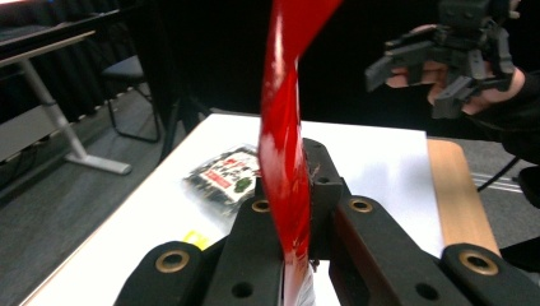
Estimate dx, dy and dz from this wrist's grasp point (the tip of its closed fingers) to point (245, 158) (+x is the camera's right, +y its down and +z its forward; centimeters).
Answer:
(-5.6, 0.2, 39.9)

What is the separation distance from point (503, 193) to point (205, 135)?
4.413 feet

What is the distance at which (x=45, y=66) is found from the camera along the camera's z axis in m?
1.854

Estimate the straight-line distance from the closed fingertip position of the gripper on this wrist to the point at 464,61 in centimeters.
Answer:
26.6

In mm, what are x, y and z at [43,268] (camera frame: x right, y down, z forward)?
(-936, 476, 1136)

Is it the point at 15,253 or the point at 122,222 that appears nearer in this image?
the point at 122,222

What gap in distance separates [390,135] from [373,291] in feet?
1.864

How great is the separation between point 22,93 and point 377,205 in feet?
6.555

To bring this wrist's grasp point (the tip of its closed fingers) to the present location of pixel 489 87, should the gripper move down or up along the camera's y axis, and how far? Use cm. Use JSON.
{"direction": "up", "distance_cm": 6.8}

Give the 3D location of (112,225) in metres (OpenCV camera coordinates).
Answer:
(-0.252, 0.115, 0.440)

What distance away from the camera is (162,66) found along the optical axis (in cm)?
140.8

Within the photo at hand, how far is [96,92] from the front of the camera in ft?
7.350

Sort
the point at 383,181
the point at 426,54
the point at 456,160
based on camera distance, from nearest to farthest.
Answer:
the point at 426,54
the point at 383,181
the point at 456,160

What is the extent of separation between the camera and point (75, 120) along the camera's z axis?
2.130 metres

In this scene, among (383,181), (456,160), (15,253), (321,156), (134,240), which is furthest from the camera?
(15,253)

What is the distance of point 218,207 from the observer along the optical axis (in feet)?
1.346

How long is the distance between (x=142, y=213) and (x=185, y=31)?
1019mm

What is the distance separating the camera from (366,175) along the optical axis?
483 mm

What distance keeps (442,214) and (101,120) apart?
2.371 metres

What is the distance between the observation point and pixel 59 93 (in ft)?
6.479

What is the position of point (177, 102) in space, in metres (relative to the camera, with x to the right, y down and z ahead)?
(-0.521, -0.286, 1.558)

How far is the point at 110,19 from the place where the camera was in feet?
3.813

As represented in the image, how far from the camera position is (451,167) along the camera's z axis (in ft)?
1.661

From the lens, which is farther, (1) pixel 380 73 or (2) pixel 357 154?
(2) pixel 357 154

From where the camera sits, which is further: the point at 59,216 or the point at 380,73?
the point at 59,216

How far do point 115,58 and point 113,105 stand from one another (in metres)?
0.398

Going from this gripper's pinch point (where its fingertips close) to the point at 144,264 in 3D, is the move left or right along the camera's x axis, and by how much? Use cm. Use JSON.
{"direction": "left", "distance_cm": 3.5}
